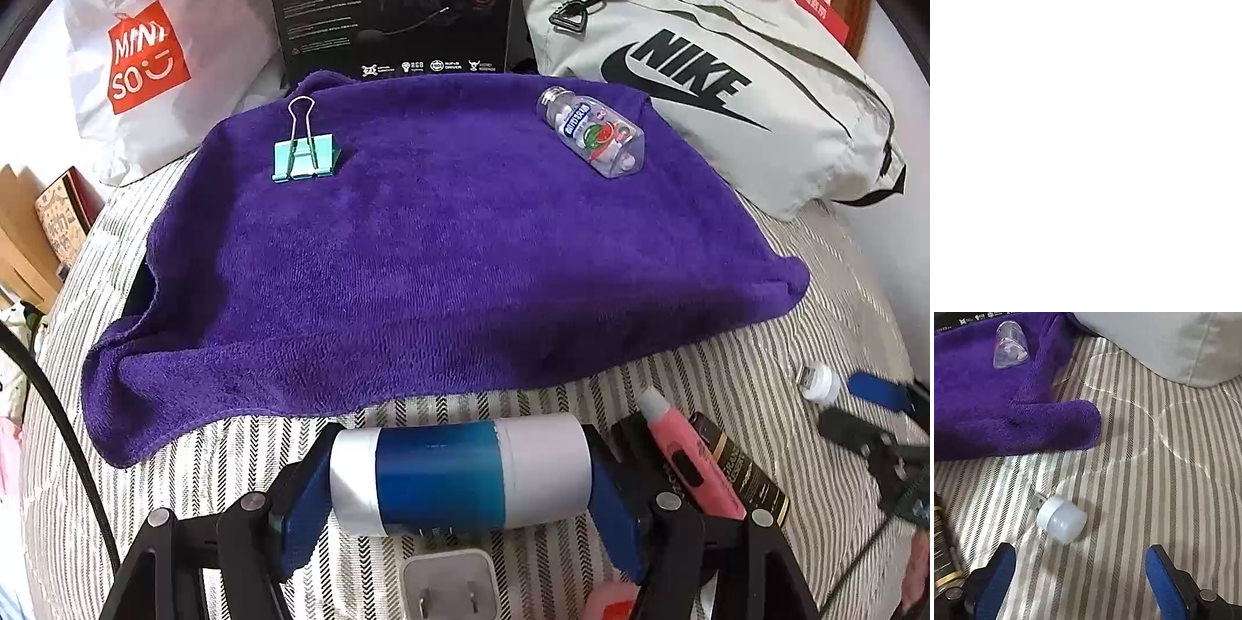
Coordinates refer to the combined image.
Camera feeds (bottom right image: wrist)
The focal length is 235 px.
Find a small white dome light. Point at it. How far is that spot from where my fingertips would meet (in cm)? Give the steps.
Where the fingertips would meet: pixel (1082, 551), depth ~ 12.9 cm
Small white dome light: pixel (1062, 520), depth ~ 12.7 cm
Forward = object depth - fingertip depth = 12.7 - 12.9 = -0.2 cm
Right of the fingertips ~ -1.1 cm
Down from the fingertips ~ -1.9 cm
Total distance = sqrt(forward**2 + right**2 + down**2) = sqrt((-0.2)**2 + (-1.1)**2 + (-1.9)**2) = 2.2 cm
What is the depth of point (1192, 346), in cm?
15.0
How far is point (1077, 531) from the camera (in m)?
0.13
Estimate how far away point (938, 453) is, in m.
0.17
